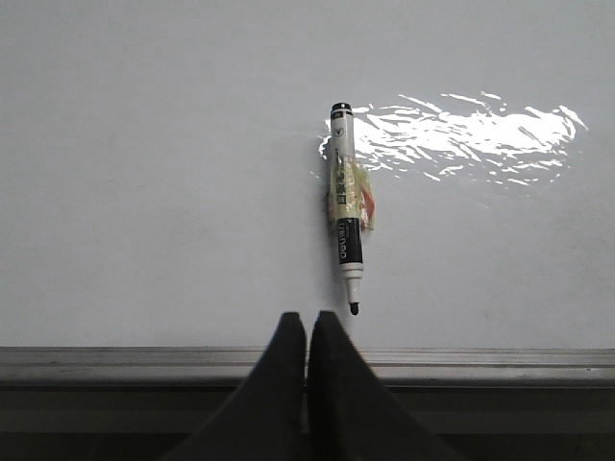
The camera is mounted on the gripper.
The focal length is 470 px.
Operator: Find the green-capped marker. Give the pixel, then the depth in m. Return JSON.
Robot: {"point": null, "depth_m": null}
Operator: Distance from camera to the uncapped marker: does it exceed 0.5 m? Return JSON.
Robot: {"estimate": false}
